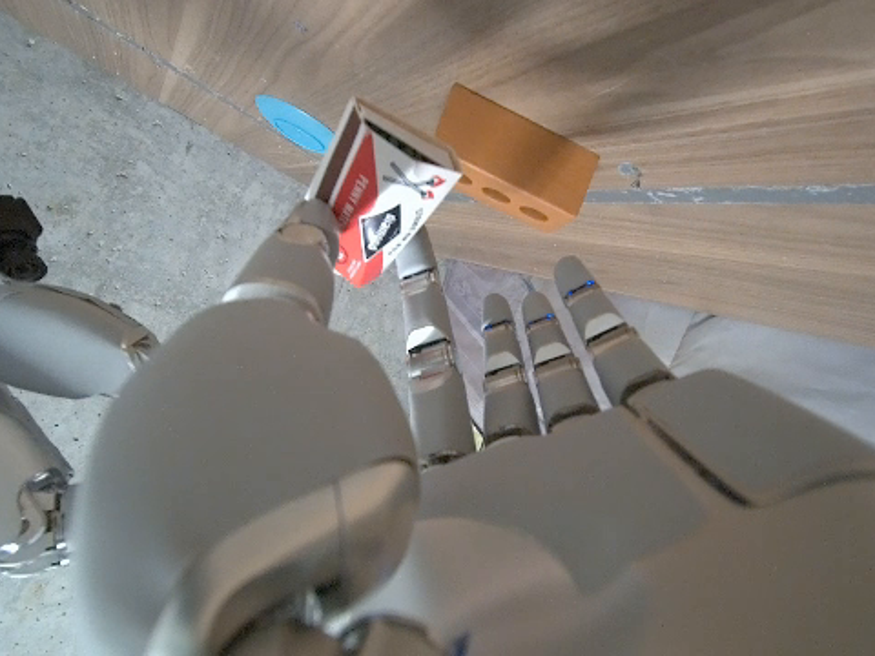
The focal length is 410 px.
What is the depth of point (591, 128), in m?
0.230
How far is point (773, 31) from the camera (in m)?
0.138
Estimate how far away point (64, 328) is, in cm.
16.0
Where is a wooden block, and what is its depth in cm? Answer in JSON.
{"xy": [531, 170], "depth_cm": 25.1}
